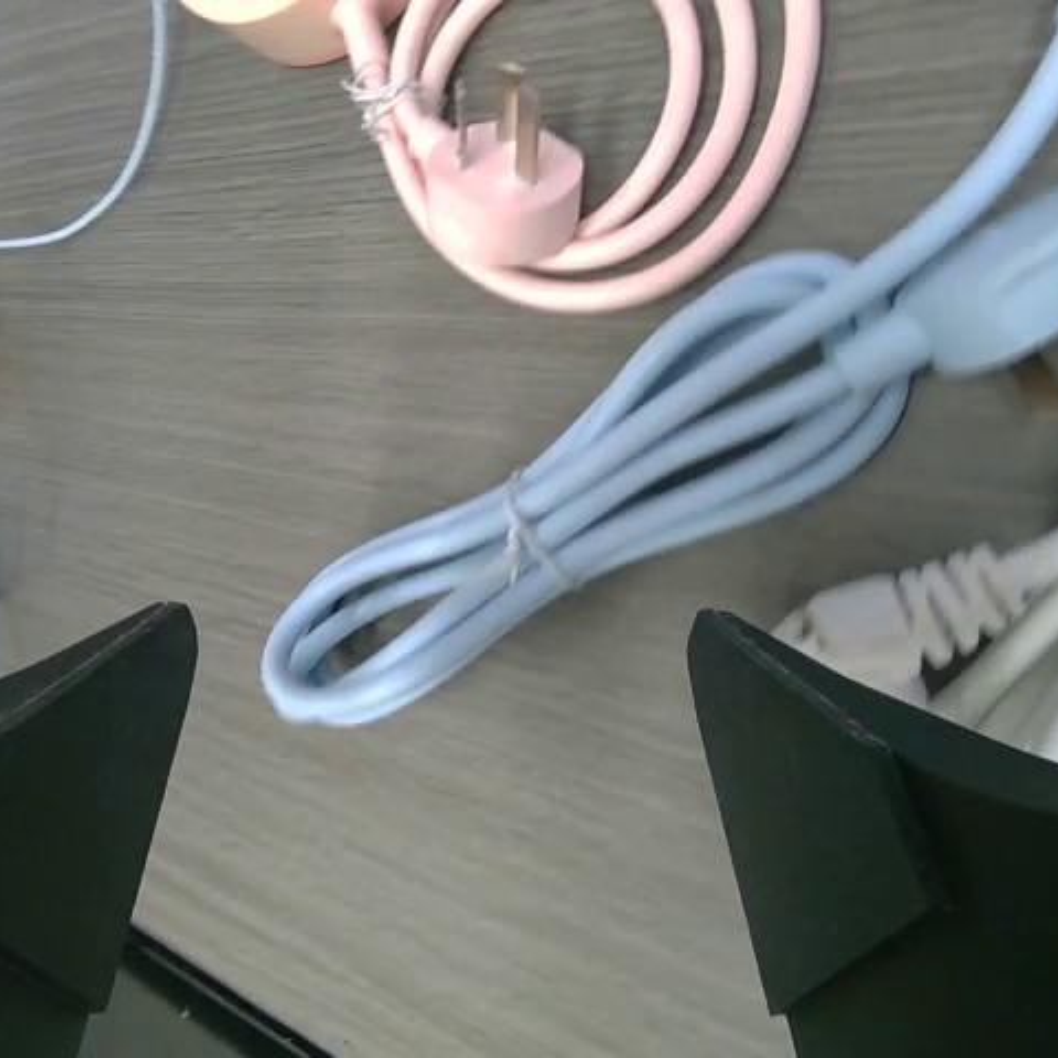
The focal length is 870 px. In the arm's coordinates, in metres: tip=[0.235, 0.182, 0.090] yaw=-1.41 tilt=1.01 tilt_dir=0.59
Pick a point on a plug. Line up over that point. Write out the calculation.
Plug: pixel (501, 177)
Spot straight below the gripper: (613, 602)
Gap right in the picture: about -0.015 m
Gap up in the picture: about 0.099 m
Picture right, in the arm's axes = (cos(yaw), sin(yaw)) = (cos(-1.41), sin(-1.41)) = (0.160, -0.987)
Picture up, in the arm's axes = (-sin(yaw), cos(yaw)) = (0.987, 0.160)
Move = gap right * picture right + gap up * picture up = -0.015 * (0.160, -0.987) + 0.099 * (0.987, 0.160) = (0.095, 0.031) m
New position = tip + move = (0.235, 0.182) + (0.095, 0.031) = (0.330, 0.213) m
Distance to move = sqrt(0.095^2 + 0.031^2) = 0.100 m
Already lined up (within 0.02 m)? 0.100 >= 0.02, so no
